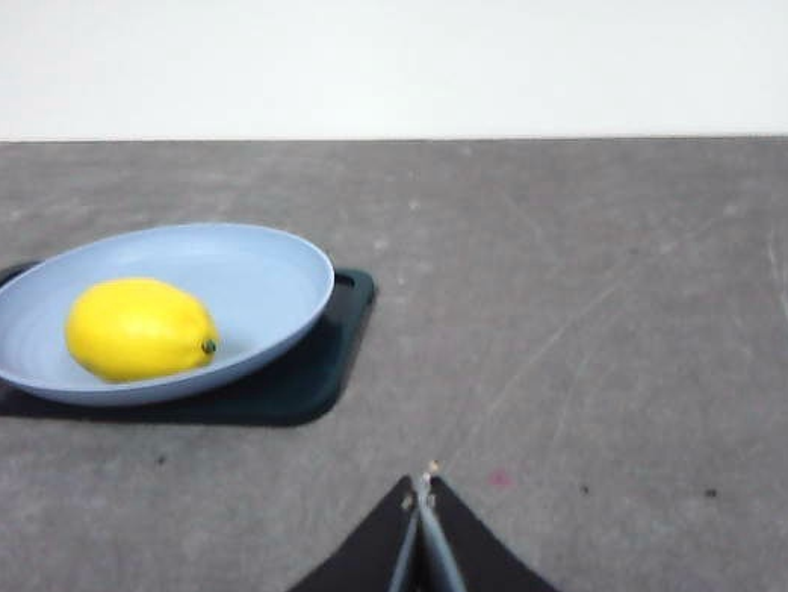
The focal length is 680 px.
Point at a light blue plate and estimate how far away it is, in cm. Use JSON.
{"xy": [265, 274], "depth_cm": 45.0}
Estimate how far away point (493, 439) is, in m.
0.330
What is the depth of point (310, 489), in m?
0.307
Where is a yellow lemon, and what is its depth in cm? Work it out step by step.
Position in the image: (142, 329)
Edges: (66, 338), (211, 317)
Span in the image = √((211 − 66)² + (338 − 317)²) = 147 px
True span ≈ 7.0 cm
Depth = focal length × true span / span in the image = 680 × 7.0 / 147 = 32.4 cm
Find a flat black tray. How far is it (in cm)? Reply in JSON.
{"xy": [321, 371], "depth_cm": 37.2}
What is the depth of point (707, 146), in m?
0.690
